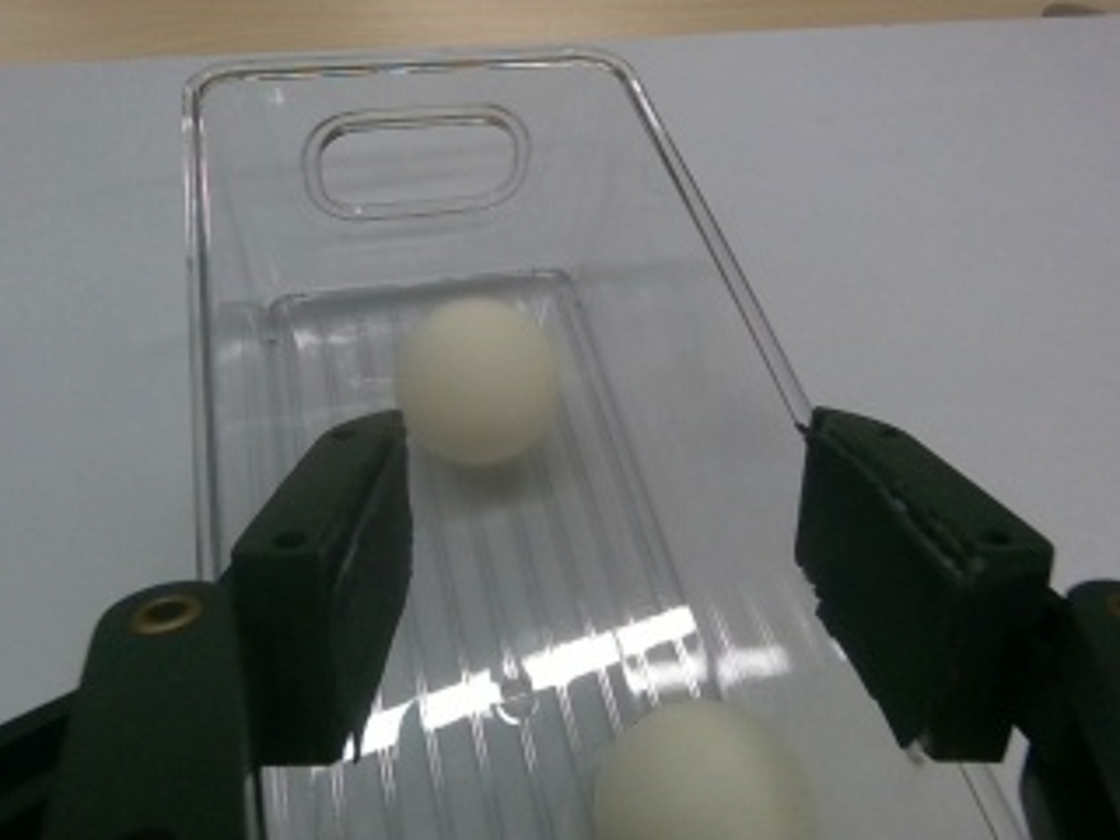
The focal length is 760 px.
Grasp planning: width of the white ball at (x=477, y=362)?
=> 1.5 in
